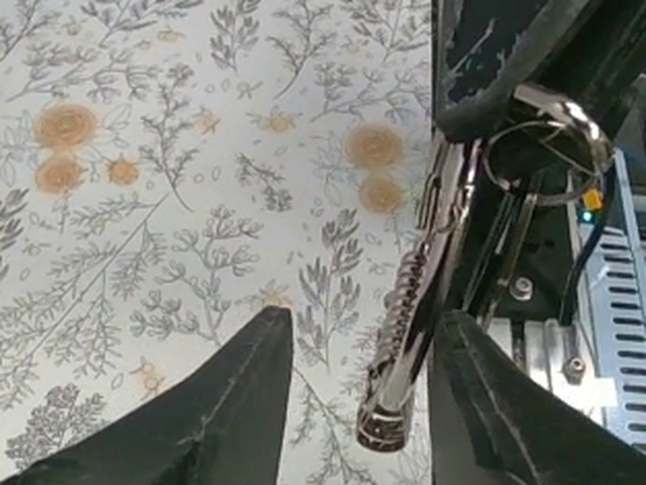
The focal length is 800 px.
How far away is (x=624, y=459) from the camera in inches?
3.09

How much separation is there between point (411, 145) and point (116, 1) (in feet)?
0.83

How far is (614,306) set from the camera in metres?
0.48

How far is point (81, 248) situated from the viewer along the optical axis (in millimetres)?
481

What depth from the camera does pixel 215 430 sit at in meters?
0.09

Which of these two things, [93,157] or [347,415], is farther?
[93,157]

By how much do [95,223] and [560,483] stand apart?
1.476 ft

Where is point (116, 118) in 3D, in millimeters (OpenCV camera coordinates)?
(-136, -82, 541)

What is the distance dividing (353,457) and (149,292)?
150mm

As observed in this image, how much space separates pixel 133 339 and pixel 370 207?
0.541 ft

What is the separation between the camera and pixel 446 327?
12.9 cm

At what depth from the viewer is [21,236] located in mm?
484

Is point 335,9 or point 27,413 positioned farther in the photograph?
point 335,9

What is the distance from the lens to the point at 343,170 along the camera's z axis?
1.719 feet

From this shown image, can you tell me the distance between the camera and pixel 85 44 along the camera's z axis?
580 millimetres

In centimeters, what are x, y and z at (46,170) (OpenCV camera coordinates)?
(-17.2, -4.5, 51.2)

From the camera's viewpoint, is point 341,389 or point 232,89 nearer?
point 341,389

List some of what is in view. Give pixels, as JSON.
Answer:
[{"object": "silvery shaft", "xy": [405, 343]}, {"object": "ring", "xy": [539, 141]}]
